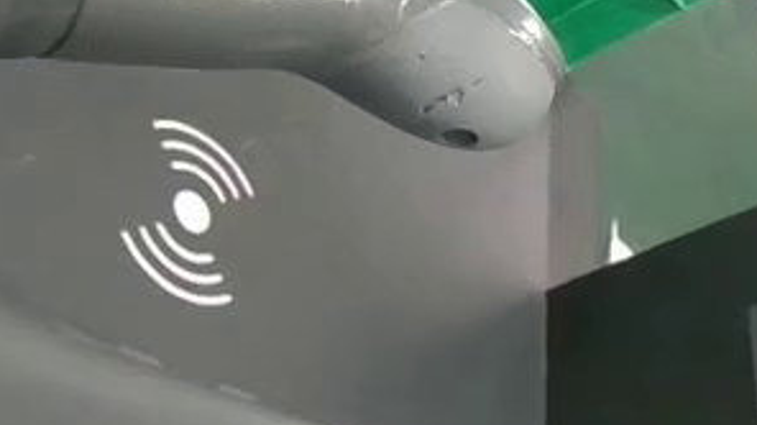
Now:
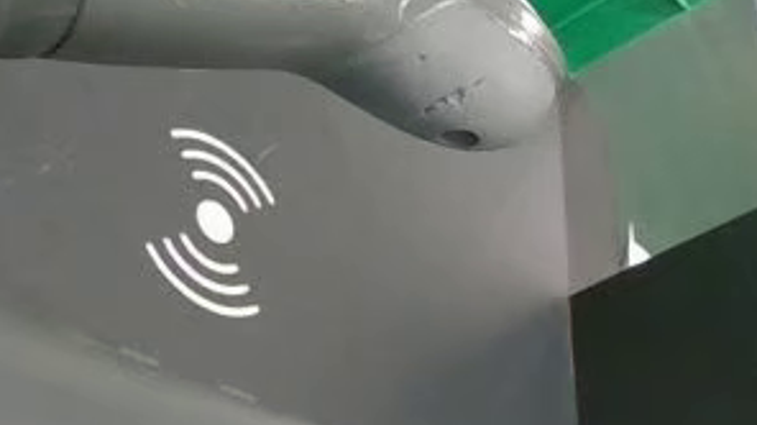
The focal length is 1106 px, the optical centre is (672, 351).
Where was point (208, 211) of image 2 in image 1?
[185, 201]
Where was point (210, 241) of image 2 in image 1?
[186, 231]
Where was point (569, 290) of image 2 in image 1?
[546, 285]
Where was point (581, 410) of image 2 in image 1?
[551, 405]
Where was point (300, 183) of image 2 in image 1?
[282, 177]
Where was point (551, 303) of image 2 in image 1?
[527, 297]
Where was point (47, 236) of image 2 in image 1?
[26, 225]
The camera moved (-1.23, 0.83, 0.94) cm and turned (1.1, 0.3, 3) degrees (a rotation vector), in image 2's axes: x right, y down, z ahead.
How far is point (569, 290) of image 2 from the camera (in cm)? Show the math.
Same point in image 1: (546, 285)
Lens distortion: small
With the camera's turn undone = (546, 285) rotated by (-1.1, -0.3, -3) degrees = (538, 313)
Shift in x = 538 - 569 = -31 px
Pixels from centre = 538 - 672 = -134 px
Depth = (focal length * move right - pixels from centre * move ahead) / shift = (1106 * (-1.23) - (-134) * 0.94) / (-31) = (-1360.38 - (-125.96)) / (-31) = -1234.42 / (-31) = 39.8 cm
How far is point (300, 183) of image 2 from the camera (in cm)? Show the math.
Same point in image 1: (282, 177)
Lens distortion: small
With the camera's turn undone = (282, 177) rotated by (-1.1, -0.3, -3) degrees = (269, 219)
Shift in y = 219 - 183 = 36 px
Pixels from centre = 219 - 351 = -132 px
Depth = (focal length * move down - pixels from centre * move ahead) / shift = (1106 * 0.83 - (-132) * 0.94) / 36 = (917.98 - (-124.08)) / 36 = 1042.06 / 36 = 28.9 cm
